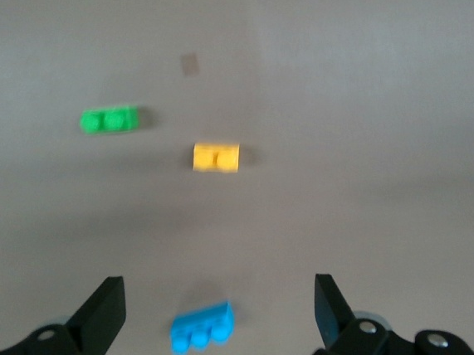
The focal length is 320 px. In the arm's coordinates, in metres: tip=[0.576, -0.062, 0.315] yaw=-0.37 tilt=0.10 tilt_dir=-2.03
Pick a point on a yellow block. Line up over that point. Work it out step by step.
Yellow block: pixel (219, 158)
Where the gripper would land: (236, 165)
Offset right in the image ≈ -0.023 m
Offset up in the image ≈ 0.012 m
Image right, in the arm's axes = (cos(yaw), sin(yaw)) = (cos(-0.37), sin(-0.37)) = (0.932, -0.362)
Image up, in the arm's axes = (-sin(yaw), cos(yaw)) = (0.362, 0.932)
Move = offset right × image right + offset up × image up = -0.023 × (0.932, -0.362) + 0.012 × (0.362, 0.932) = (-0.017, 0.020) m
New position = tip + move = (0.576, -0.062) + (-0.017, 0.020) = (0.559, -0.042) m
Length of the move = √((-0.017)² + 0.020²) = 0.026 m
Lined up to begin with (within 0.02 m)? 0.026 ≥ 0.02, so no
